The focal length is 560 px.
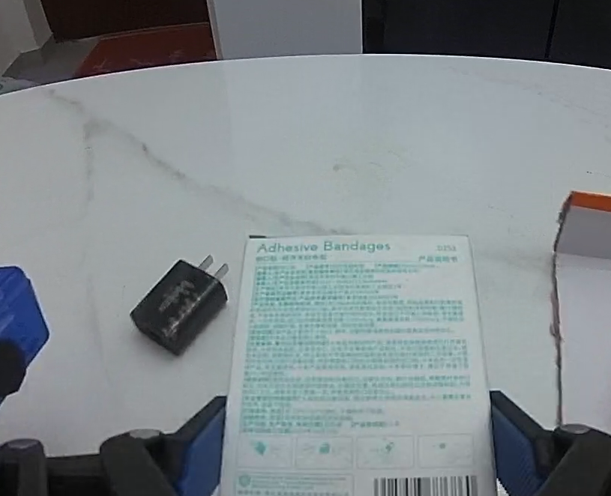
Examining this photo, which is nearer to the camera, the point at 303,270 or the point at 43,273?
the point at 303,270

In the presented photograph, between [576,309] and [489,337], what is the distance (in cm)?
5.6

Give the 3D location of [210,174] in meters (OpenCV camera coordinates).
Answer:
(-0.070, -0.053, 0.404)

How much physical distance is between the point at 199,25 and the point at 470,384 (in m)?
2.291

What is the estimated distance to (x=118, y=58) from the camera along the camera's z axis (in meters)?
2.063

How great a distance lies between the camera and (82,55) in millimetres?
2141

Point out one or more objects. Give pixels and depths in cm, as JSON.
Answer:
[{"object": "teal bandage box", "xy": [360, 390], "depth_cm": 12.5}]

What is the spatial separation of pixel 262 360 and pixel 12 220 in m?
0.345

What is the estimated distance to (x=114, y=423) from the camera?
27.4 centimetres

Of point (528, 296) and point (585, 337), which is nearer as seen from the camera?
point (585, 337)

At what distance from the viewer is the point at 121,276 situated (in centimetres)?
34.4

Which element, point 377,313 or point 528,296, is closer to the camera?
point 377,313

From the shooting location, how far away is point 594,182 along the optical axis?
0.367 meters

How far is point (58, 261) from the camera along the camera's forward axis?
35.8 centimetres

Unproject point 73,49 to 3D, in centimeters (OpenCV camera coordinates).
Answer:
(-101.6, -86.4, 218.1)

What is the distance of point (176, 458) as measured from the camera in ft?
0.324

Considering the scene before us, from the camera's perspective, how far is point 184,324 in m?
0.293

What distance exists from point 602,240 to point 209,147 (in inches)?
11.42
